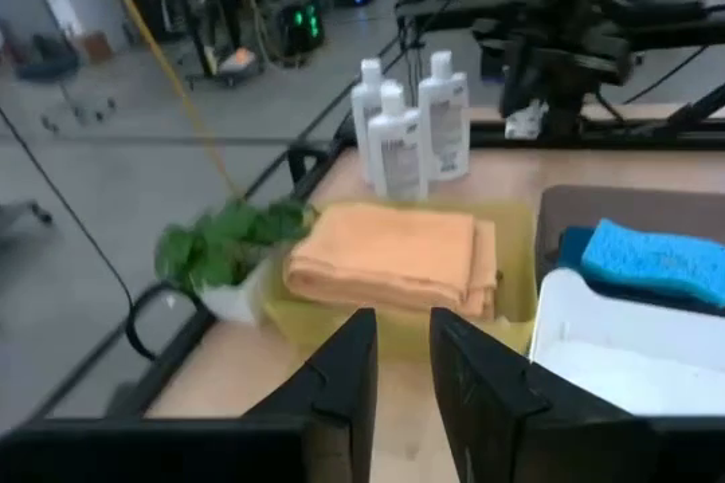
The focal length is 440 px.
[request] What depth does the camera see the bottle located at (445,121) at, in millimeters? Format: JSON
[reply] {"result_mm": 595}
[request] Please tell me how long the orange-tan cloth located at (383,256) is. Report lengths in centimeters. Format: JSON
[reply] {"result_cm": 19.3}
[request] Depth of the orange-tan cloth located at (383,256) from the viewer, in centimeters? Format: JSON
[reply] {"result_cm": 40.7}
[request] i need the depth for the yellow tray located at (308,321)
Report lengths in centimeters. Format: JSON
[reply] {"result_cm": 40.9}
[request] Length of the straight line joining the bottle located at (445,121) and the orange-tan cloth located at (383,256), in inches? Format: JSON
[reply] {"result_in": 10.9}
